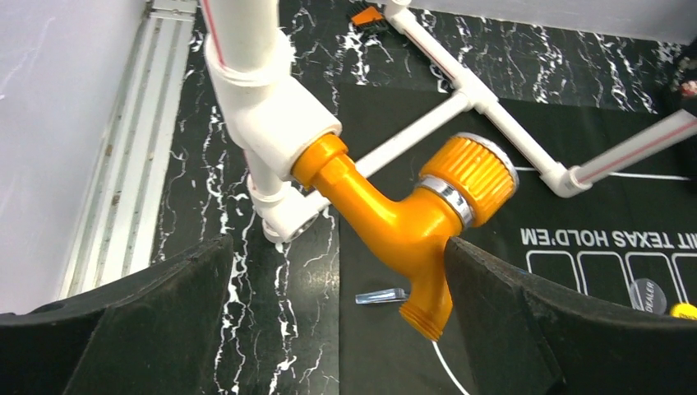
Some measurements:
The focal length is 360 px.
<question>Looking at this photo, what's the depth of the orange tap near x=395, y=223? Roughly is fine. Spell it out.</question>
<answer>Fifteen centimetres</answer>
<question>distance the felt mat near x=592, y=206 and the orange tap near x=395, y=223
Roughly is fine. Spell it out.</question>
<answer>Fifty-one centimetres</answer>
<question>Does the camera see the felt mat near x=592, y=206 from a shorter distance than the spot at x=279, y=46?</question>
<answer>Nope</answer>
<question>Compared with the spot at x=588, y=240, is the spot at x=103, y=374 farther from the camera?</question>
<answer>Nope</answer>
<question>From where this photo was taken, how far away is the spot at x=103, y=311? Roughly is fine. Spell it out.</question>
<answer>Seven centimetres</answer>
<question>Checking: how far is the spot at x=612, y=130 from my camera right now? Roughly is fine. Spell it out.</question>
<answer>Fifty-eight centimetres</answer>
